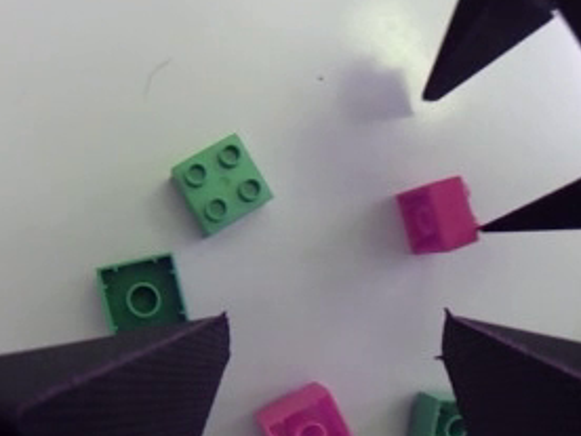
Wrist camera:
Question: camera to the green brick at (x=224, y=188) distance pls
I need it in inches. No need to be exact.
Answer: 7 inches

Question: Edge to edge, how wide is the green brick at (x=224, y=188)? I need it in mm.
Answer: 31 millimeters

